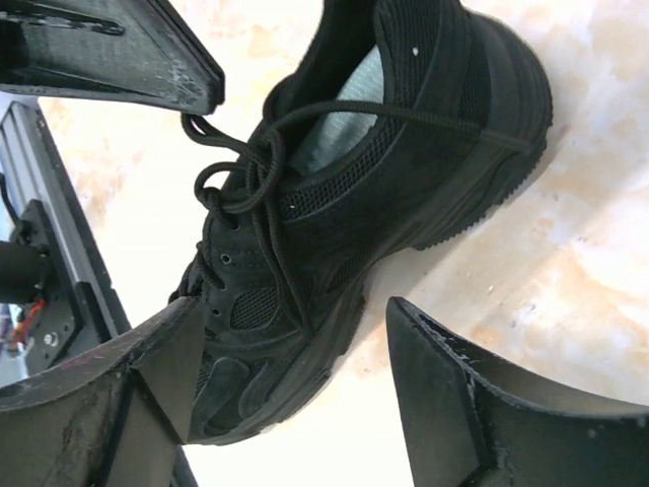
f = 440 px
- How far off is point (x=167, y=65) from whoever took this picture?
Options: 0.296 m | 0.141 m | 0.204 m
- 0.141 m
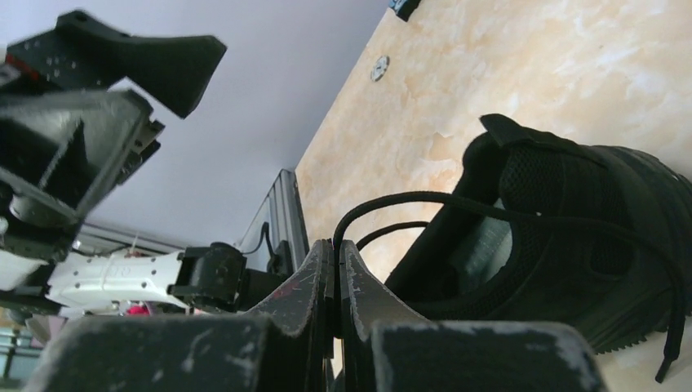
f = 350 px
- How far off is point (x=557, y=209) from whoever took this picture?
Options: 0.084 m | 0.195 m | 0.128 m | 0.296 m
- 0.128 m
